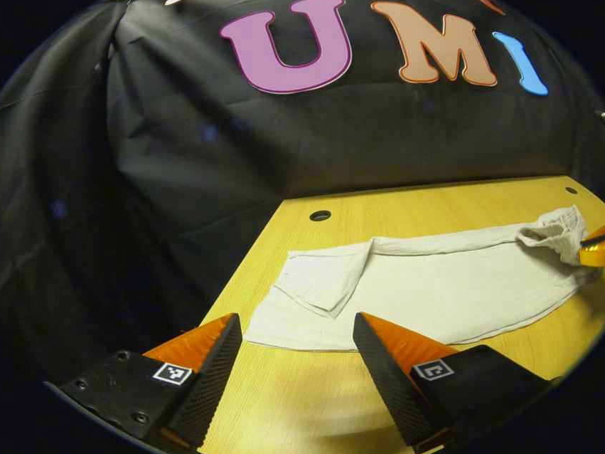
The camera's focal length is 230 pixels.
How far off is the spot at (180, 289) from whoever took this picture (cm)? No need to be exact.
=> About 71 centimetres
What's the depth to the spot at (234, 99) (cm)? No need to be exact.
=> About 47 centimetres
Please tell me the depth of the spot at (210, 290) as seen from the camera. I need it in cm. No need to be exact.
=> About 82 centimetres
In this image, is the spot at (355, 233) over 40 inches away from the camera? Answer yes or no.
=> No
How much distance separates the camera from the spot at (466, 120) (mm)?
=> About 420 millimetres
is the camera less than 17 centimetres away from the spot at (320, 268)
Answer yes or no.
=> No
